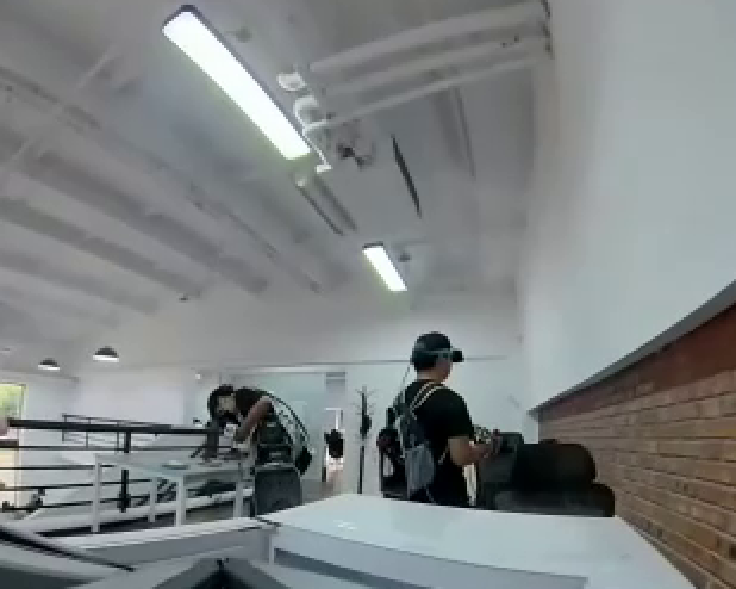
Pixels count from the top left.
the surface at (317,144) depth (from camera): 7.4 feet
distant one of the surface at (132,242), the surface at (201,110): the surface at (132,242)
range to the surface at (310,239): 15.2 feet
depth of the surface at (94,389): 13.9 feet
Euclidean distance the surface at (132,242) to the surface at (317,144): 10.9 feet
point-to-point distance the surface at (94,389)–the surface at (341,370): 12.7 feet
